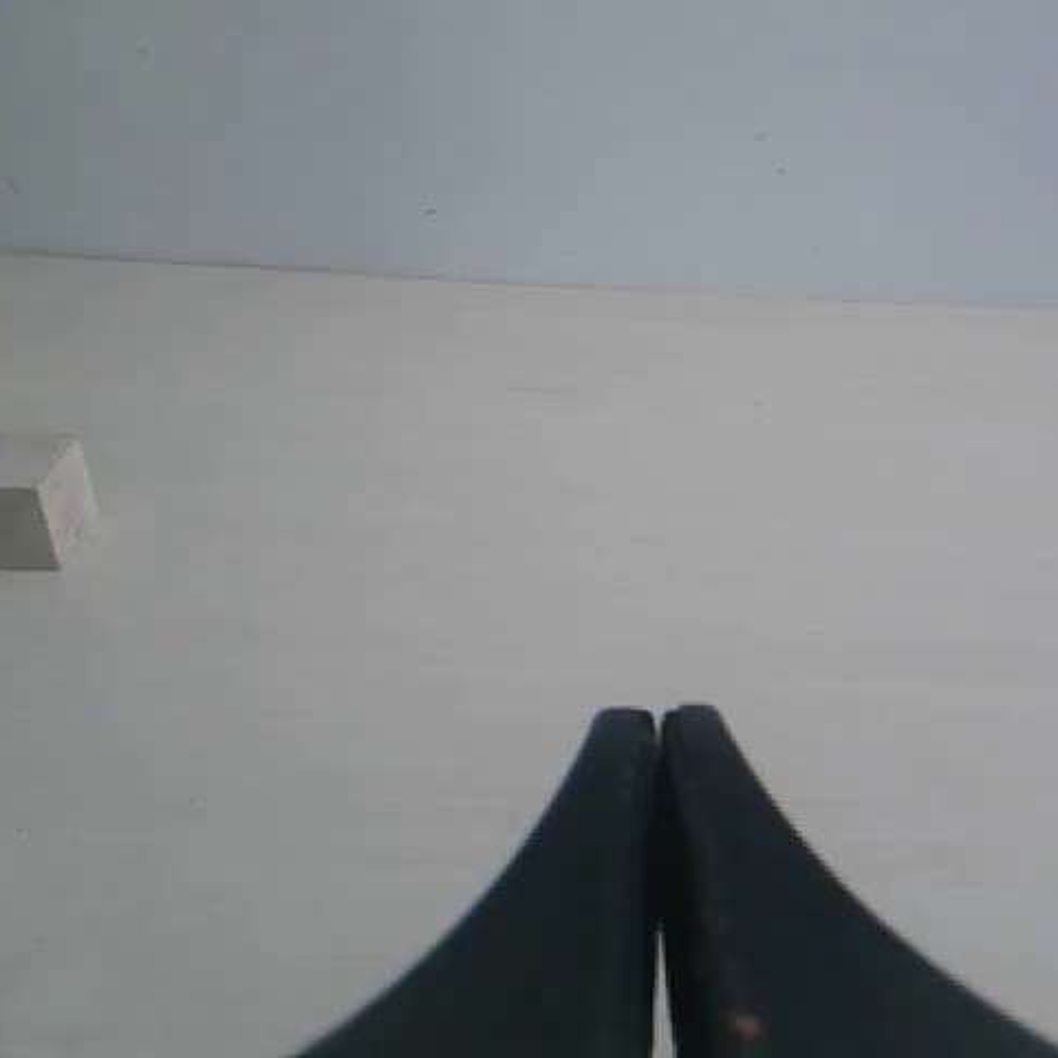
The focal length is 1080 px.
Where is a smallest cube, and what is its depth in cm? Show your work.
Location: (18, 501)
Endpoints: (19, 435), (19, 569)
Size in pixels = 569 - 435 = 134 px
Real size: about 5.2 cm
Distance from the camera = focal length * real size / size in pixels = 1080 * 5.2 / 134 = 41.9 cm
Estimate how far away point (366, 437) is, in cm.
51.7
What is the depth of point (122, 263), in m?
0.660
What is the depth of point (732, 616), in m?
0.425
